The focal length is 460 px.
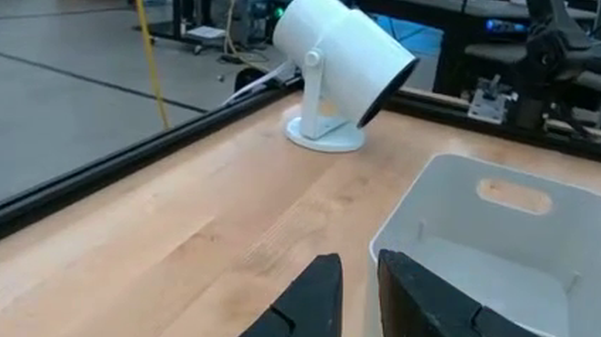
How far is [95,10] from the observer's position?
16.422ft

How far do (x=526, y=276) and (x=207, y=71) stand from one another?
322.9cm

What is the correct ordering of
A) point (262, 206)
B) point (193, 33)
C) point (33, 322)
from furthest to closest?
point (193, 33) → point (262, 206) → point (33, 322)

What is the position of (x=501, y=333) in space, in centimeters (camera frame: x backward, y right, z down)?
(-6.3, 2.8, 2.3)

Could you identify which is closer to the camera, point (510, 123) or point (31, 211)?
point (31, 211)

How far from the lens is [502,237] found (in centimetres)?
38.5

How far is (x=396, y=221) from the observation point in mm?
297

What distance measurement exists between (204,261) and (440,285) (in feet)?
0.961

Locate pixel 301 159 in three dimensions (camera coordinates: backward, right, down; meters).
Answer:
(-0.537, 0.001, -0.010)

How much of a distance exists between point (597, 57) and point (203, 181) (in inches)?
33.25

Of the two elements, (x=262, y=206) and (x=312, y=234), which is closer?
(x=312, y=234)

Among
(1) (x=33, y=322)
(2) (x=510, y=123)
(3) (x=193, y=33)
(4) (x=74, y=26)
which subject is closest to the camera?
(1) (x=33, y=322)

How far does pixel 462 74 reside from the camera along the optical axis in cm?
108.3

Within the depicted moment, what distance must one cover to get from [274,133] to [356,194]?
0.555ft

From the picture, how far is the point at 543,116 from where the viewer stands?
668 mm

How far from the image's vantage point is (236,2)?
12.163 ft

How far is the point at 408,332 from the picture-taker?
0.262ft

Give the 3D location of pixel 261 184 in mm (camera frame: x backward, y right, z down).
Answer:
(-470, -39, 17)

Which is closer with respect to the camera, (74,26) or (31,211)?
(31,211)

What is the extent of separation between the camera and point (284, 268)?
35.5 cm

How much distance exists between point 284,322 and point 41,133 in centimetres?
252.9

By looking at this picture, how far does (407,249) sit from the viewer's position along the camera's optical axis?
1.234 ft

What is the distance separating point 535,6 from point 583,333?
20.38 inches
